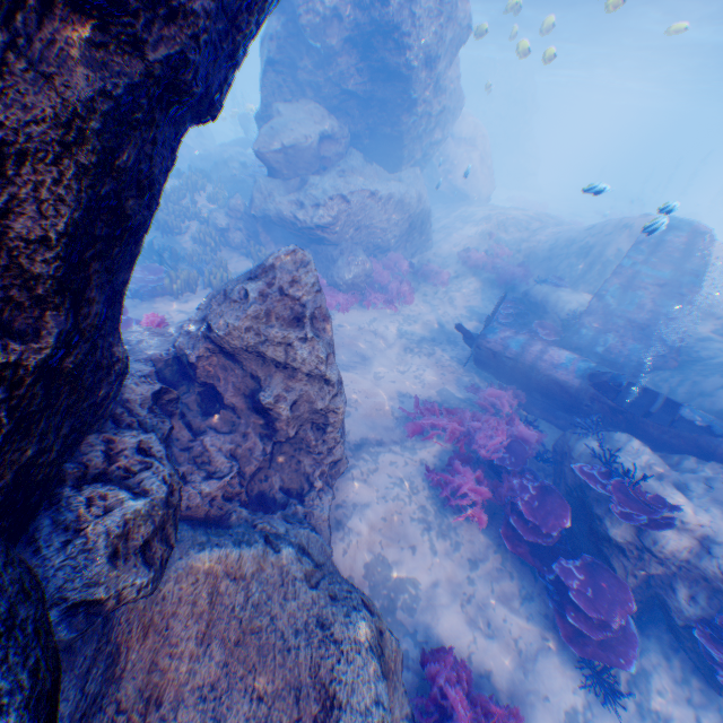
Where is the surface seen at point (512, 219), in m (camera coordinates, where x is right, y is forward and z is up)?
(7.76, 18.61, 7.30)

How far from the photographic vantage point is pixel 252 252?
13.8 meters

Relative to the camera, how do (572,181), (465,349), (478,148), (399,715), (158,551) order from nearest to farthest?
(158,551) → (399,715) → (465,349) → (478,148) → (572,181)

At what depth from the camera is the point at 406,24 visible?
36.6ft

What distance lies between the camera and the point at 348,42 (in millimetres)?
11812

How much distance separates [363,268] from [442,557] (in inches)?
369

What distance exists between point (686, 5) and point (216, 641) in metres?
34.9

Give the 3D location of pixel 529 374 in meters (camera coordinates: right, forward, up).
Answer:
(4.43, 9.54, -0.34)

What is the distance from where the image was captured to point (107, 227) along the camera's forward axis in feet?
7.91

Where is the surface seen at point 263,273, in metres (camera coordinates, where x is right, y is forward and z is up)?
(-1.46, 5.39, 1.31)

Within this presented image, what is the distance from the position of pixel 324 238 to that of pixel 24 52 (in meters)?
11.9

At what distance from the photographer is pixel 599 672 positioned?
5.82 metres

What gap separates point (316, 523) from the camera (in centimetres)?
579

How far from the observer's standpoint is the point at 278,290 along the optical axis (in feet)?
17.3

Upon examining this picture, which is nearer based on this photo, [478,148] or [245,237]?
[245,237]

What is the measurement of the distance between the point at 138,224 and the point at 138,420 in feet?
6.54

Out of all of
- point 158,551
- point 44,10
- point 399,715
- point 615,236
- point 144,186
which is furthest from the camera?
point 615,236

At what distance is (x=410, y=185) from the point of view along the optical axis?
48.2 ft

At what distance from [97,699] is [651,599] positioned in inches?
320

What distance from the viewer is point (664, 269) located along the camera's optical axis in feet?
34.4

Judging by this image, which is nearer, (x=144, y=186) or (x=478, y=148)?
(x=144, y=186)

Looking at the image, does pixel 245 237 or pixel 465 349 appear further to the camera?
pixel 245 237

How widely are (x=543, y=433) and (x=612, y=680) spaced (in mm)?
4600
